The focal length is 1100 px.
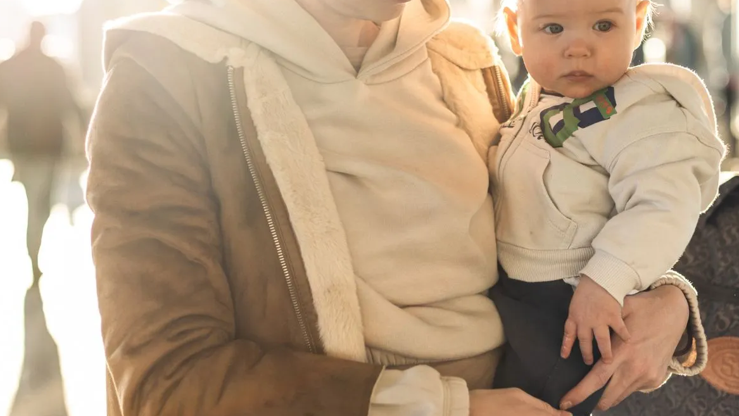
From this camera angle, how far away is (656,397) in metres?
2.15

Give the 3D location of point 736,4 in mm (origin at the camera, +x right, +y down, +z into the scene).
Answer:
(3071, -1700, 9067)

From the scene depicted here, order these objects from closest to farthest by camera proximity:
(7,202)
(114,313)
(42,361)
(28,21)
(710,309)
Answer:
(114,313)
(710,309)
(42,361)
(28,21)
(7,202)

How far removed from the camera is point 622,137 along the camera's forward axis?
1338 mm

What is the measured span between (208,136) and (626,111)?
0.53 metres

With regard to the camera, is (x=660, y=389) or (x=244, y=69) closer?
(x=244, y=69)

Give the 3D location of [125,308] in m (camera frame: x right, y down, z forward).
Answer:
(-0.24, 0.10, 1.10)

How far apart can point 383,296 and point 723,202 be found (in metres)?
1.12

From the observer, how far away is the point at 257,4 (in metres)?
1.26

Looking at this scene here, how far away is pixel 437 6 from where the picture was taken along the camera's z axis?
146 centimetres

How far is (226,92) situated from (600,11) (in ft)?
1.67

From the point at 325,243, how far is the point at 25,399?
3.53 m

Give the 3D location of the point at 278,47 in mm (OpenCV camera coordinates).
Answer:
(-100, -178, 1225)

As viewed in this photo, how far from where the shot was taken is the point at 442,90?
1398 millimetres

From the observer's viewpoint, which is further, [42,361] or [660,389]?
[42,361]

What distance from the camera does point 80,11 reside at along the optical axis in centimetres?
1387

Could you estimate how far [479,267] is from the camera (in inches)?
51.5

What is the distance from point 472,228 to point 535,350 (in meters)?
0.16

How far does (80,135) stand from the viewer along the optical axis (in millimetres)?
15364

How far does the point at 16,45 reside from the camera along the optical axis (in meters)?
6.47

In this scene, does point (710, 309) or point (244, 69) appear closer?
point (244, 69)

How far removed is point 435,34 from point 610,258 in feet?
1.21

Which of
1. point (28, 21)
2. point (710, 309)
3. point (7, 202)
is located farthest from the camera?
point (7, 202)
